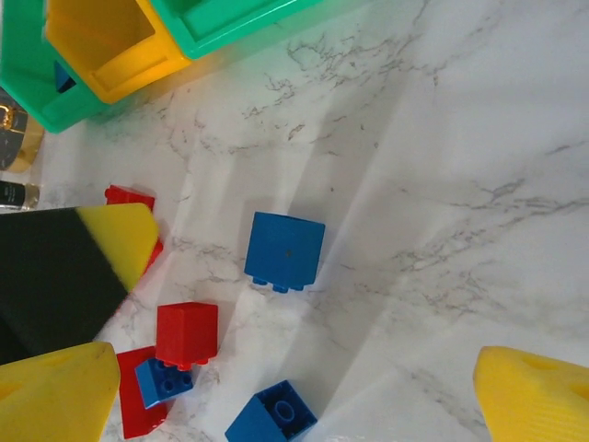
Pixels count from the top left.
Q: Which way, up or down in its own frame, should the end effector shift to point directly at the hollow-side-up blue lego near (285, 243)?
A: Down
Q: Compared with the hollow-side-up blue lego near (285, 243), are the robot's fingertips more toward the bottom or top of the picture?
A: Bottom
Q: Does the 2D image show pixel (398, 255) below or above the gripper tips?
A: Above
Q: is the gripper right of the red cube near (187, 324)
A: Yes
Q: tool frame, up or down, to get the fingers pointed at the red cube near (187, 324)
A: Down
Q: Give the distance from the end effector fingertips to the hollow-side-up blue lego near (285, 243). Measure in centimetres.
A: Approx. 11.3 centimetres
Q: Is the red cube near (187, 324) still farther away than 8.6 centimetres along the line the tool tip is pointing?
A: Yes
